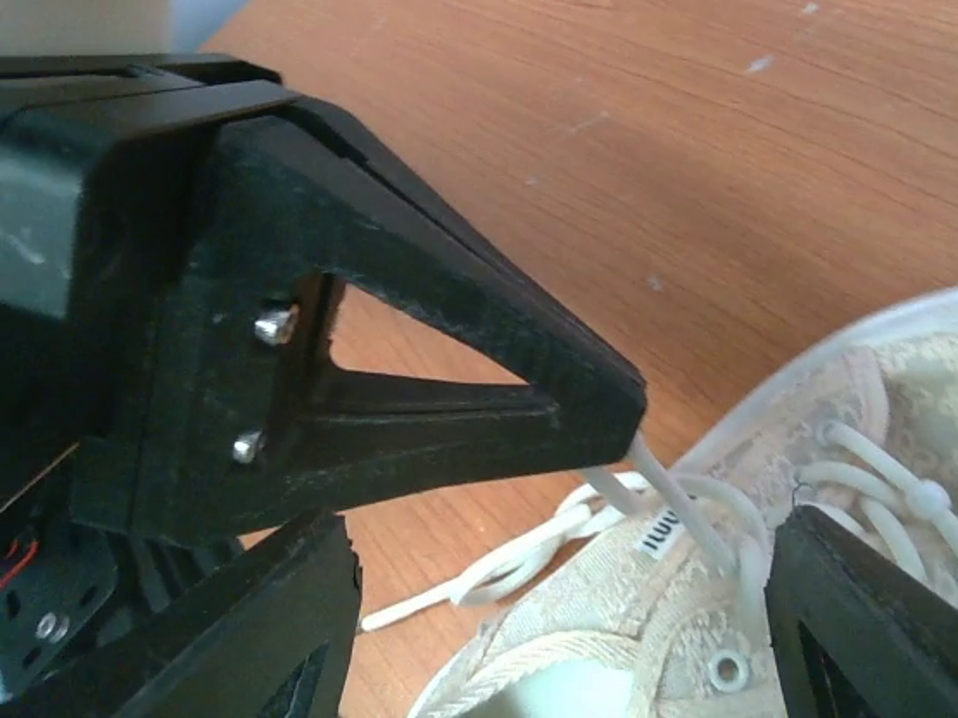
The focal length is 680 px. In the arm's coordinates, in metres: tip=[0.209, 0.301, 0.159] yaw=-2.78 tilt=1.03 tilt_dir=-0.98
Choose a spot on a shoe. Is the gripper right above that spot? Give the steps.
Shoe: at (938, 425)
Going straight down, the gripper lands at: (675, 606)
Error right in the image ≈ 0.070 m
Error up in the image ≈ 0.048 m
Image right, in the arm's axes = (cos(yaw), sin(yaw)) = (cos(-2.78), sin(-2.78)) = (-0.935, -0.354)
Image up, in the arm's axes = (-sin(yaw), cos(yaw)) = (0.354, -0.935)
Move = error right · image right + error up · image up = 0.070 · (-0.935, -0.354) + 0.048 · (0.354, -0.935) = (-0.048, -0.070) m
Goal = tip + move = (0.209, 0.301) + (-0.048, -0.070) = (0.161, 0.231) m
Distance to move = √((-0.048)² + (-0.070)²) = 0.085 m
Lined up (within 0.02 m)? 0.085 ≥ 0.02, so no
